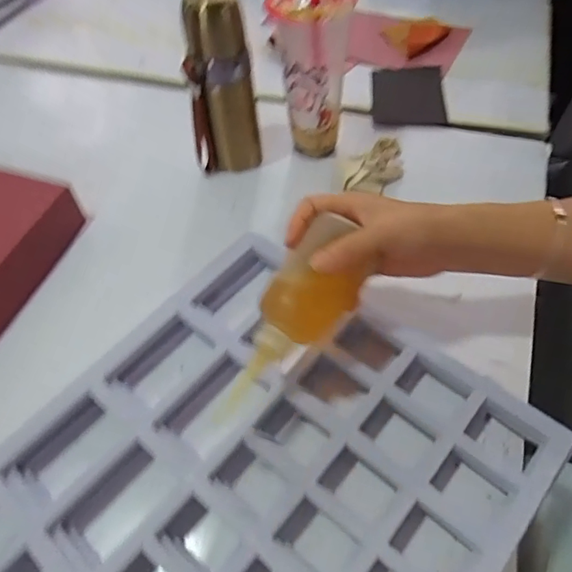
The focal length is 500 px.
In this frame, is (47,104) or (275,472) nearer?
(275,472)

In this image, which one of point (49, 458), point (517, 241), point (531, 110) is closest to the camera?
point (517, 241)

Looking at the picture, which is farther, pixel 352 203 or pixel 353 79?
pixel 353 79

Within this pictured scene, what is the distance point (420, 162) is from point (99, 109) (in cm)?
47.7

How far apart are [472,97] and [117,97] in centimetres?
51.3

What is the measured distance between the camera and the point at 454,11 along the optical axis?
91.6cm

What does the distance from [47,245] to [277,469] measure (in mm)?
329

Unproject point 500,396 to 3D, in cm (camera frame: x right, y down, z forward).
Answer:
(17.3, 9.0, 39.7)

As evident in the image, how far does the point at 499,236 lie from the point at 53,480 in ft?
1.32

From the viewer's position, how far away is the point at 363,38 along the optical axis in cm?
76.6

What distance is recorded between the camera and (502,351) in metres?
0.46

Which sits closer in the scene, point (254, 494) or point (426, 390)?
point (254, 494)

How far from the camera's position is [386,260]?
1.229ft

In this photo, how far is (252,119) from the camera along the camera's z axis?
575mm

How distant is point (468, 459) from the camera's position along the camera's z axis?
1.303 ft

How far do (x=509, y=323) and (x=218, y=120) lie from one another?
0.38 metres

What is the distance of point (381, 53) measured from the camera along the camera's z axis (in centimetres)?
77.5

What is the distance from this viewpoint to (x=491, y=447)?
0.41 meters

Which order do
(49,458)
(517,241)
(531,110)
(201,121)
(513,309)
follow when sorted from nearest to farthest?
1. (517,241)
2. (49,458)
3. (513,309)
4. (201,121)
5. (531,110)

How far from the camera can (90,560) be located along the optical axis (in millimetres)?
354

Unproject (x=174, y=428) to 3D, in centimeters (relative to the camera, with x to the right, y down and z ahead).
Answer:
(-9.3, 12.1, 41.9)

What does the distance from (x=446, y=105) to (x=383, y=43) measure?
14.4cm

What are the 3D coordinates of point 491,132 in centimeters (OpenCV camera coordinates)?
(26.1, -19.2, 64.1)
